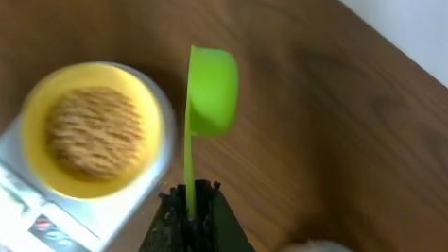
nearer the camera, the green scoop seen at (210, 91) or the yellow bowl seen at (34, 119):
The green scoop.
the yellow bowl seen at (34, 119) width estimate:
122 millimeters.
